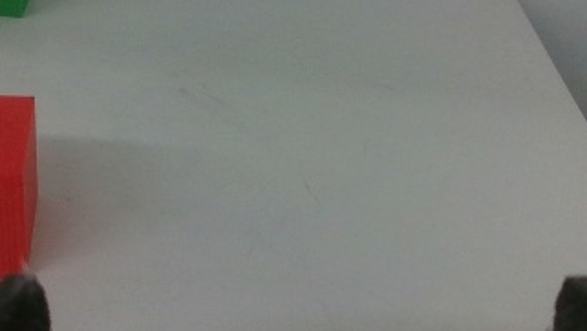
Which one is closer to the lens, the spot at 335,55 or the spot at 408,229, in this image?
spot at 408,229
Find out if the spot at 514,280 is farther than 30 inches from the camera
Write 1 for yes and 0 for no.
0
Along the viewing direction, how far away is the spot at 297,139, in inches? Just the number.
16.8
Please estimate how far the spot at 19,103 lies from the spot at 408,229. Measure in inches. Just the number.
7.1
